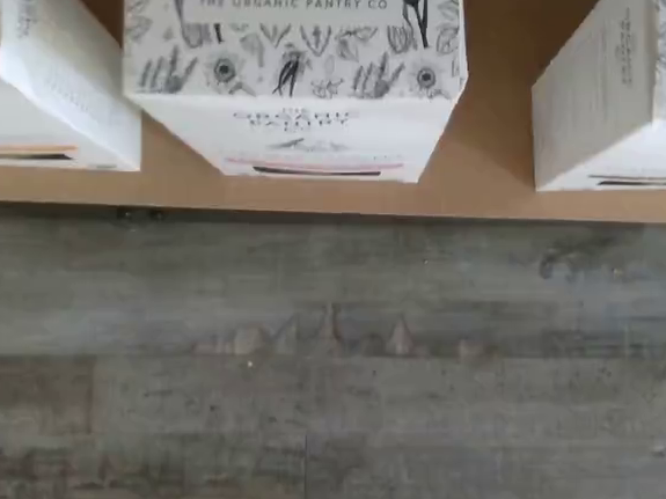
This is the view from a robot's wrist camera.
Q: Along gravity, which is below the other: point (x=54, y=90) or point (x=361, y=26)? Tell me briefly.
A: Point (x=54, y=90) is lower.
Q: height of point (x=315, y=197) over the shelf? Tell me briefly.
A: It's 0 inches up.
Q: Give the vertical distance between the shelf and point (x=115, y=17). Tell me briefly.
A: It's 0 inches up.
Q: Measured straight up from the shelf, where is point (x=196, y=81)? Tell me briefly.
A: It's 7 inches up.
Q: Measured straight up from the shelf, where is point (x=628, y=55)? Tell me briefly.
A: It's 6 inches up.
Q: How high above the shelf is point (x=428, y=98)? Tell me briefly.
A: It's 7 inches up.
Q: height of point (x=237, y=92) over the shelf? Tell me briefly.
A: It's 7 inches up.
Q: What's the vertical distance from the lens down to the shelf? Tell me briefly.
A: It's 17 inches up.
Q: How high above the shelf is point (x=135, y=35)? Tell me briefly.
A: Its height is 7 inches.
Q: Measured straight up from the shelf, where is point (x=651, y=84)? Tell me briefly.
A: Its height is 7 inches.
